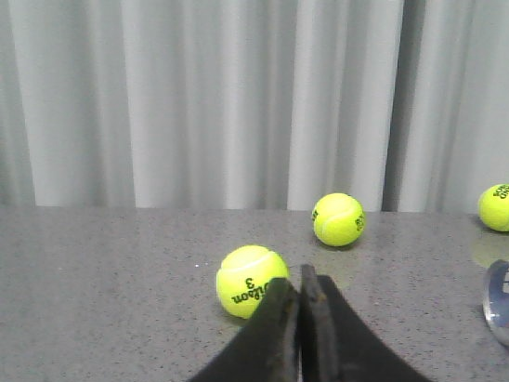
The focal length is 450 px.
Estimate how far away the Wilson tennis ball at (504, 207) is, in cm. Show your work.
Real span ≈ 6.4 cm
Endpoints: (504, 184), (504, 230)
Span in pixels = 230 - 184 = 46 px
Depth = focal length · real span / span in pixels = 450 · 6.4 / 46 = 62.6 cm
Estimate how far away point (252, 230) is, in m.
0.627
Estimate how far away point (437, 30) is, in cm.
61.9
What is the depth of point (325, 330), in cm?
8.6
